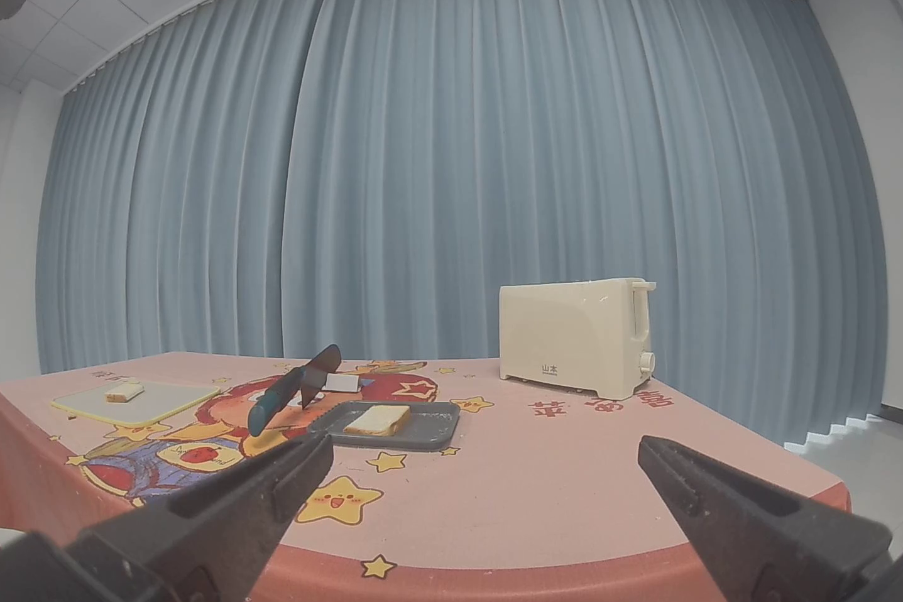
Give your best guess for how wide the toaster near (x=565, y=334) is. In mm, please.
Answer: approximately 150 mm
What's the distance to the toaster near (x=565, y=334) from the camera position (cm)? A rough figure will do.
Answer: approximately 45 cm
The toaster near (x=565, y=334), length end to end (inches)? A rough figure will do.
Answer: approximately 9 in
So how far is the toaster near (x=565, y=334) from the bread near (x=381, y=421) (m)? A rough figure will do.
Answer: approximately 0.27 m
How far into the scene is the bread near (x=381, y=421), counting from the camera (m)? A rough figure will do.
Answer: approximately 0.33 m
